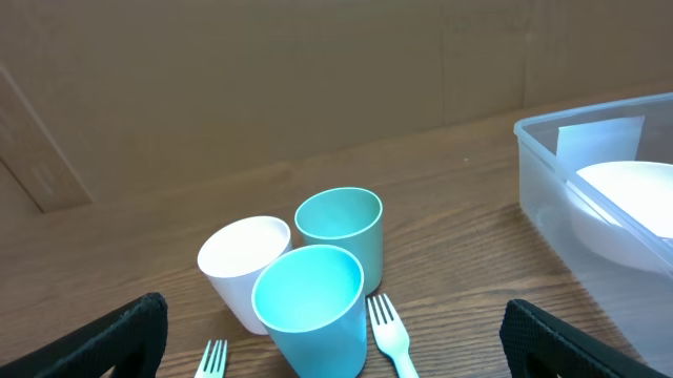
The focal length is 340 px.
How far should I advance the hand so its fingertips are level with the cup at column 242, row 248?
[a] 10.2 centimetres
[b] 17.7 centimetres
[b] 17.7 centimetres
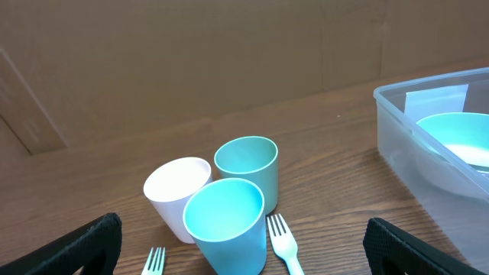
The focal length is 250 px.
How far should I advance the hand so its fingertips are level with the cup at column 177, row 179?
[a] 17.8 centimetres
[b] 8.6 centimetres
[a] 17.8 centimetres
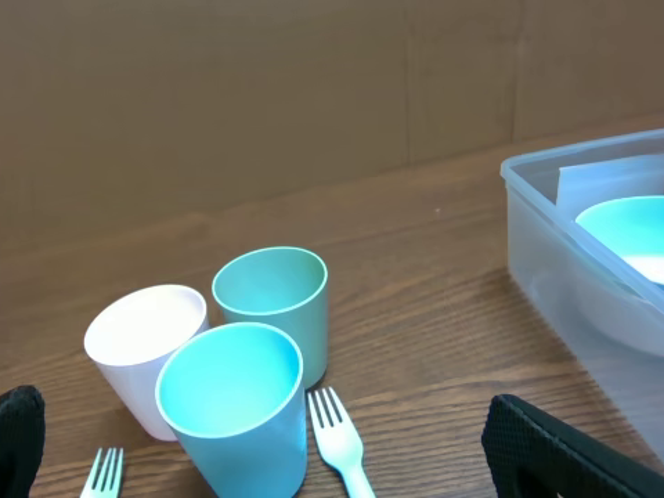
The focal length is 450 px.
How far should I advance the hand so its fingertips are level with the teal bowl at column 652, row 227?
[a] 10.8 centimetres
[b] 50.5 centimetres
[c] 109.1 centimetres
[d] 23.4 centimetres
[d] 23.4 centimetres
